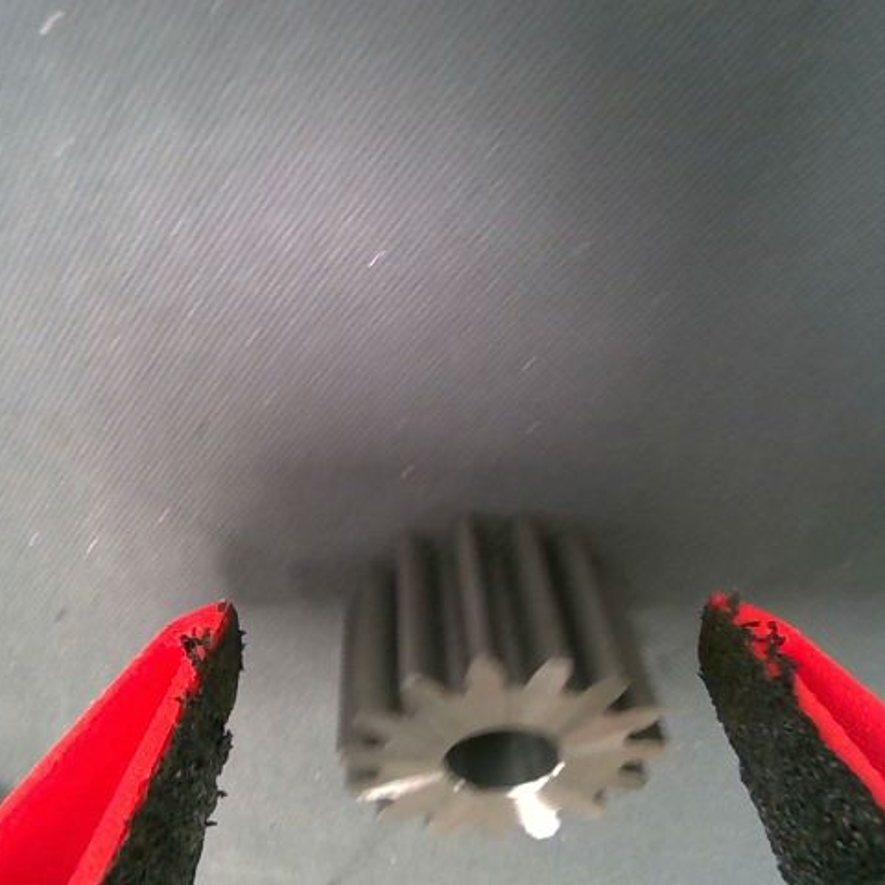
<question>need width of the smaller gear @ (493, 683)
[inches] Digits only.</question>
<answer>1.5</answer>
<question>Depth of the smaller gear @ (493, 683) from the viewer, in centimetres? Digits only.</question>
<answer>8.1</answer>
